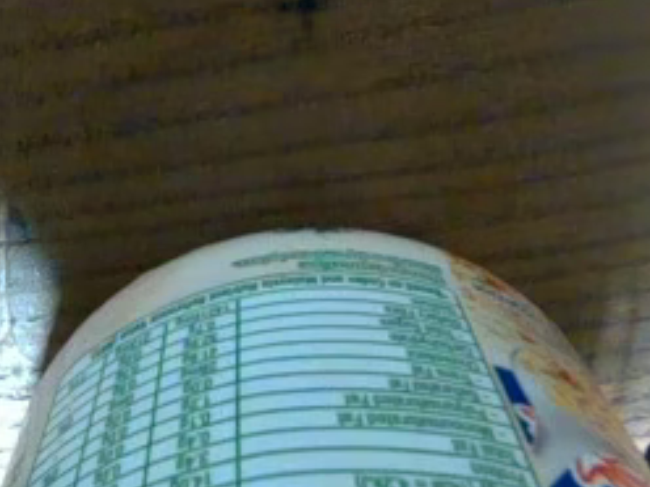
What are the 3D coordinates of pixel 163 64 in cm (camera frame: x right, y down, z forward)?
(-1.6, -1.8, 8.3)

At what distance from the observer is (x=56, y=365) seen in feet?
0.297

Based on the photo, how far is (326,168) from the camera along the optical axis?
9.0 centimetres

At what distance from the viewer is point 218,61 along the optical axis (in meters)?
0.084

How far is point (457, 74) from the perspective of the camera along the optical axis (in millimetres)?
87

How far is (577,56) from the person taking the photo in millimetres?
87

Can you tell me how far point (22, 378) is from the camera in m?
0.099

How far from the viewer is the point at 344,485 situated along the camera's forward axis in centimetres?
5.6

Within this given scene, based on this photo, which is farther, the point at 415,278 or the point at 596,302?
the point at 596,302

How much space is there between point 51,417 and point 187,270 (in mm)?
20

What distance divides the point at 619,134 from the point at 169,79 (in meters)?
0.047

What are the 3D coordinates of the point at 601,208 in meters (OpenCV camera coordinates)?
(0.030, -0.004, 0.096)

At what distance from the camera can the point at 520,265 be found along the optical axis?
98 millimetres

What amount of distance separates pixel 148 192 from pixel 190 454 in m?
0.036

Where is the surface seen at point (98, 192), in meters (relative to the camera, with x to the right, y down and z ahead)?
(-0.024, -0.005, 0.089)

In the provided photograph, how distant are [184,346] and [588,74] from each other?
0.049 meters

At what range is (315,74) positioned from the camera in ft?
0.279

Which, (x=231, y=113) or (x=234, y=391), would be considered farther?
(x=231, y=113)

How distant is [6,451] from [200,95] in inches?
2.07

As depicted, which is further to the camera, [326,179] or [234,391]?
[326,179]
